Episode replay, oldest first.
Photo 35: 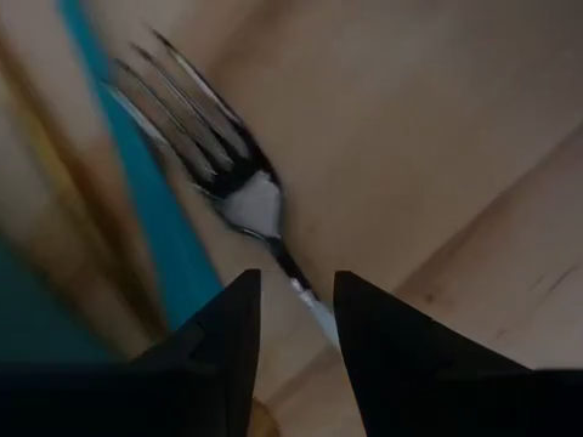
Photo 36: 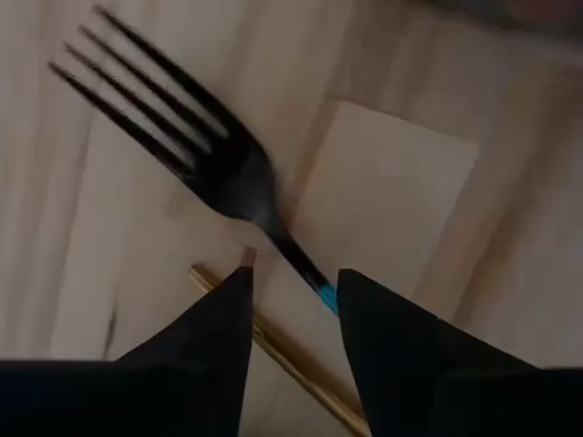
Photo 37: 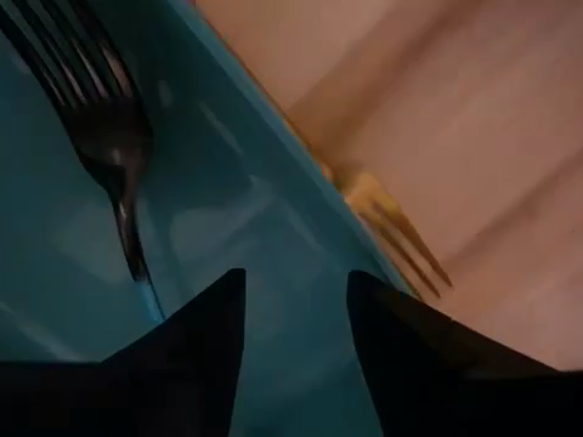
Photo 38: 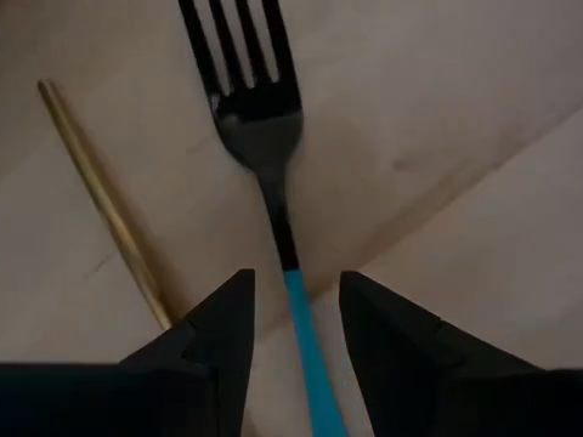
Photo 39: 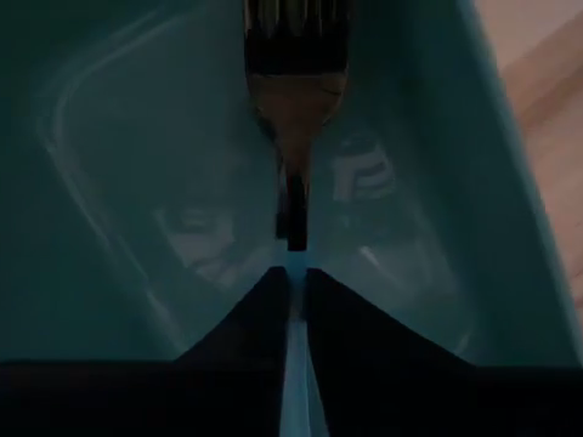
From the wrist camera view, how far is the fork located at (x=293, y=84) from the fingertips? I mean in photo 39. 5.5 cm
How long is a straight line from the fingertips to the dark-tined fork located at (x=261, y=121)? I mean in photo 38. 5.0 cm
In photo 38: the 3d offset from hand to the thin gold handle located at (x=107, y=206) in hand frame 6.0 cm to the left, 1.8 cm up and 2.0 cm forward
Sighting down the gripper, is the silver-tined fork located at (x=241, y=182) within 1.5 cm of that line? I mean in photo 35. No
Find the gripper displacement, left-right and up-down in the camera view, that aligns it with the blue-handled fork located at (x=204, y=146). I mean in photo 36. 2.9 cm to the left and 3.6 cm up
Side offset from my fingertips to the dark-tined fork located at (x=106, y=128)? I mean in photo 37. 5.5 cm to the left
